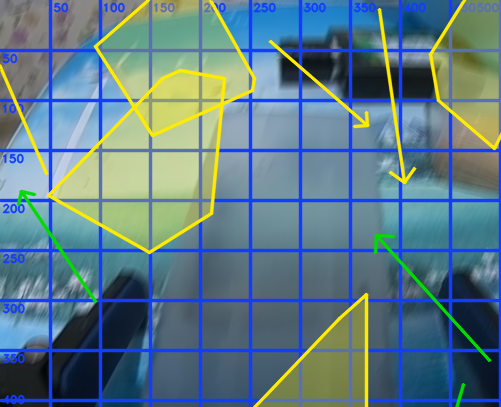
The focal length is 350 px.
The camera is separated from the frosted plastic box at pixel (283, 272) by 11.6 centimetres.
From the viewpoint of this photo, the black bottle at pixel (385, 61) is 16.0 centimetres away.
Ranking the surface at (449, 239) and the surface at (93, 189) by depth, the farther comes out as the surface at (93, 189).
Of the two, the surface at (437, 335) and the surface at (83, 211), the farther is the surface at (83, 211).
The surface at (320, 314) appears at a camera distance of 10.6 centimetres.
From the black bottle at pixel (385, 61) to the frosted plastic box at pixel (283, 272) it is 12.1 centimetres.
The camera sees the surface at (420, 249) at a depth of 12.0 centimetres.
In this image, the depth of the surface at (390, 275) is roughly 11.6 centimetres.
